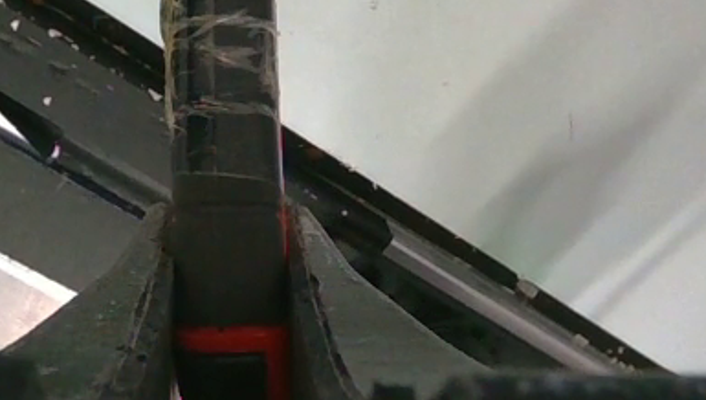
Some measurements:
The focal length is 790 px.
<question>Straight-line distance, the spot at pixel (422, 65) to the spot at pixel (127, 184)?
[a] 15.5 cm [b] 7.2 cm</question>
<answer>a</answer>
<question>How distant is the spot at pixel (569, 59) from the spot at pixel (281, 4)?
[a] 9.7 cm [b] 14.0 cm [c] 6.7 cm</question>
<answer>b</answer>
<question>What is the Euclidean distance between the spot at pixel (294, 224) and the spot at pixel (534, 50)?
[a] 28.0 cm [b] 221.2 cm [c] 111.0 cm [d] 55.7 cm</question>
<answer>a</answer>
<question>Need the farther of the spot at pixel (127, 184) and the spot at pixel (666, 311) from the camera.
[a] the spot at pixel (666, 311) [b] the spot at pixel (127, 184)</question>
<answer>a</answer>
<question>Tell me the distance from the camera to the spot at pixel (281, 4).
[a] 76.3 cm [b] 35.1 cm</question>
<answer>b</answer>
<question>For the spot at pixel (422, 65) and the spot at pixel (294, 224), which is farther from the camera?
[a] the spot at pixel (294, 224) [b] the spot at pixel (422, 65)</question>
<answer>b</answer>
